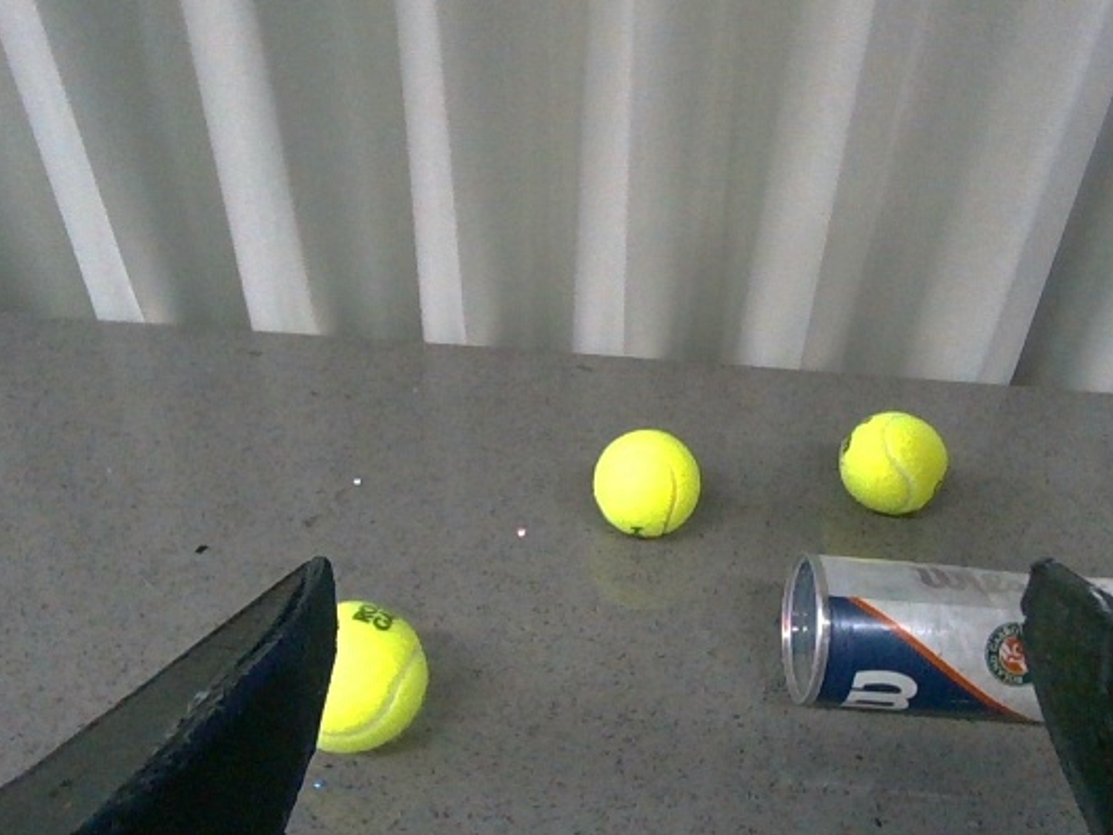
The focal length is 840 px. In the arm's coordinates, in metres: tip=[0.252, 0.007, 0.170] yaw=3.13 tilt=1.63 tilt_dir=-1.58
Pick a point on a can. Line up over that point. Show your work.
Can: pixel (888, 637)
Where the gripper would land: below the picture
Offset right in the picture ≈ 0.132 m
Offset up in the picture ≈ 0.223 m
Picture right, in the arm's axes = (cos(yaw), sin(yaw)) = (cos(3.13), sin(3.13)) = (-1.000, 0.012)
Picture up, in the arm's axes = (-sin(yaw), cos(yaw)) = (-0.012, -1.000)
Move = offset right × picture right + offset up × picture up = 0.132 × (-1.000, 0.012) + 0.223 × (-0.012, -1.000) = (-0.135, -0.221) m
Target = tip + move = (0.252, 0.007) + (-0.135, -0.221) = (0.117, -0.214) m
Length of the move = √((-0.135)² + (-0.221)²) = 0.259 m
Lined up already (within 0.02 m)? 0.259 ≥ 0.02, so no
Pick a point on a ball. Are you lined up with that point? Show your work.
Ball: pixel (646, 479)
Where the gripper would land: below the picture
Offset right in the picture ≈ 0.026 m
Offset up in the picture ≈ 0.356 m
Picture right, in the arm's axes = (cos(yaw), sin(yaw)) = (cos(3.13), sin(3.13)) = (-1.000, 0.012)
Picture up, in the arm's axes = (-sin(yaw), cos(yaw)) = (-0.012, -1.000)
Move = offset right × picture right + offset up × picture up = 0.026 × (-1.000, 0.012) + 0.356 × (-0.012, -1.000) = (-0.030, -0.356) m
Target = tip + move = (0.252, 0.007) + (-0.030, -0.356) = (0.222, -0.349) m
Length of the move = √((-0.030)² + (-0.356)²) = 0.357 m
Lined up (within 0.02 m)? 0.357 ≥ 0.02, so no
